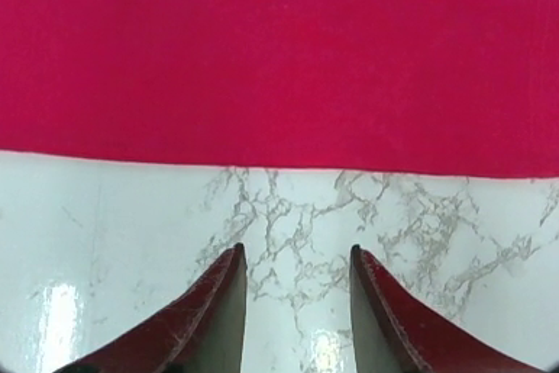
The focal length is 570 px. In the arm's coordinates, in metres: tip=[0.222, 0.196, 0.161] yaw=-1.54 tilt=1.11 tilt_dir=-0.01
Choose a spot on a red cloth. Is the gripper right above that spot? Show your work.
Red cloth: at (244, 0)
Going straight down, the gripper lands at: (277, 294)
Gap right in the image ~ -0.020 m
Gap up in the image ~ 0.165 m
Image right, in the arm's axes = (cos(yaw), sin(yaw)) = (cos(-1.54), sin(-1.54)) = (0.031, -1.000)
Image up, in the arm's axes = (-sin(yaw), cos(yaw)) = (1.000, 0.031)
Move = gap right * image right + gap up * image up = -0.020 * (0.031, -1.000) + 0.165 * (1.000, 0.031) = (0.164, 0.025) m
Goal = tip + move = (0.222, 0.196) + (0.164, 0.025) = (0.386, 0.221) m
Distance to move = sqrt(0.164**2 + 0.025**2) = 0.166 m
Lined up (within 0.02 m)? 0.166 >= 0.02, so no
